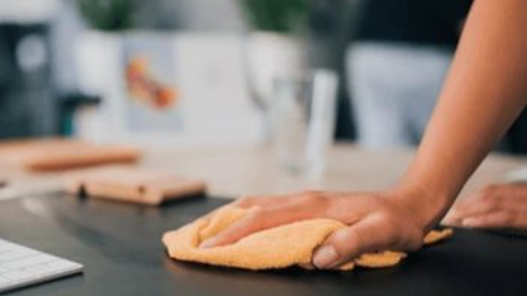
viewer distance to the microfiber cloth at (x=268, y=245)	941 mm.
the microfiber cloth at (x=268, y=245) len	240 mm.
